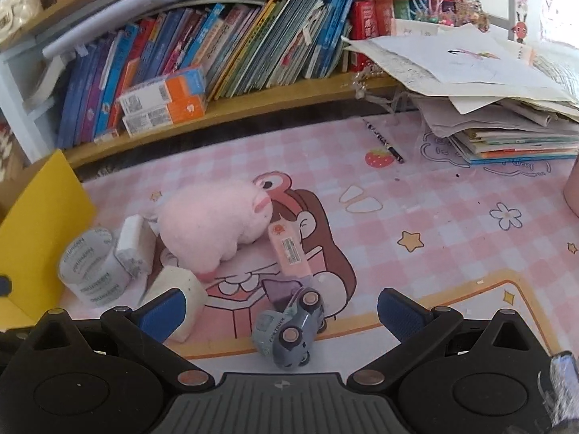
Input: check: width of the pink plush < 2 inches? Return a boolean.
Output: false
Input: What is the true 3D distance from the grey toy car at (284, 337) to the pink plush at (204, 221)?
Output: 5 inches
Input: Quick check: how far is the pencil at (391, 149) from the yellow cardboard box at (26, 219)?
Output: 19 inches
